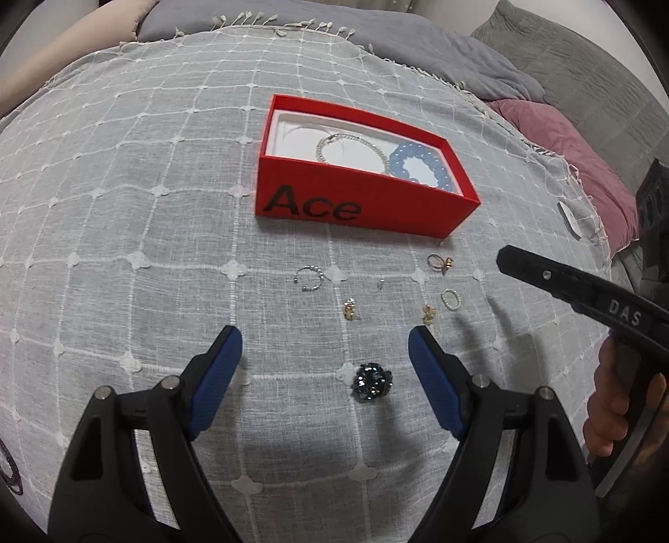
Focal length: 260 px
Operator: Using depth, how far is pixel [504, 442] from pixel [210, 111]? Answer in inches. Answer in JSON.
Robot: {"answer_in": 17.9}
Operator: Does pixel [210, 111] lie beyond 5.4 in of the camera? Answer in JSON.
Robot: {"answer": true}
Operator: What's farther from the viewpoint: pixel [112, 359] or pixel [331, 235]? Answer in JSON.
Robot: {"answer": "pixel [331, 235]"}
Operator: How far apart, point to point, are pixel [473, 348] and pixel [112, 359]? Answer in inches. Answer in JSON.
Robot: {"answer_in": 10.5}
